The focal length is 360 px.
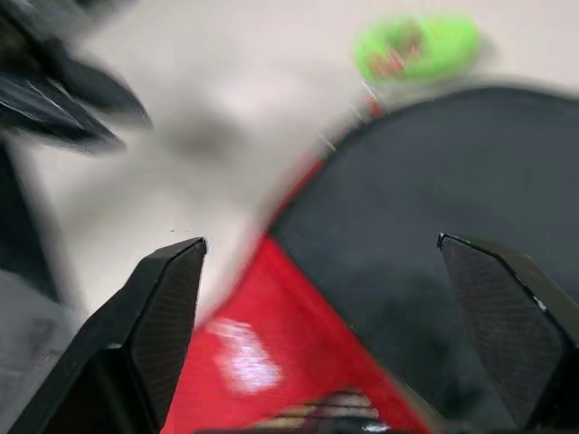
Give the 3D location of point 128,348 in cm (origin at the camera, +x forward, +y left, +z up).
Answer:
(5.9, 2.6, -2.2)

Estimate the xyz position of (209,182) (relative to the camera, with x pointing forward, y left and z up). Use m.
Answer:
(0.254, 0.054, 0.025)

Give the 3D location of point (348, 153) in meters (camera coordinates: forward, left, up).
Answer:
(0.225, -0.040, 0.040)

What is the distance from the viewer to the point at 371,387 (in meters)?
0.158

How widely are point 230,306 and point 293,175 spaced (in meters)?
0.092

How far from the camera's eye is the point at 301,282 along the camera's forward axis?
0.627 feet

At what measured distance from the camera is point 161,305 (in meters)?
0.071

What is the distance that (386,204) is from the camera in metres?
0.199

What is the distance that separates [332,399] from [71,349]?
13.1 centimetres

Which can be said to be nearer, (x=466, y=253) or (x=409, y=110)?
(x=466, y=253)

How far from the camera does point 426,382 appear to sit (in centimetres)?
15.2

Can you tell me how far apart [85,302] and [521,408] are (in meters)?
0.242

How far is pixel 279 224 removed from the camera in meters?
0.214

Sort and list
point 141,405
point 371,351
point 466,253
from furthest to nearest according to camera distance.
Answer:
1. point 371,351
2. point 466,253
3. point 141,405

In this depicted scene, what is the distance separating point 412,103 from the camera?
0.757 ft

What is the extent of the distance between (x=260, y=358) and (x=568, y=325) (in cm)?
14.1

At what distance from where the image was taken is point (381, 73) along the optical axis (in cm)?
25.5

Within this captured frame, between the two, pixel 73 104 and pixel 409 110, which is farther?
pixel 409 110

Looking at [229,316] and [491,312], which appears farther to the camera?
[229,316]

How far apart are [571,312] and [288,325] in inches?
5.26

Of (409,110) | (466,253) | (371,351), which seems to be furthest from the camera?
(409,110)

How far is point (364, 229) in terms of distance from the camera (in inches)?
7.69
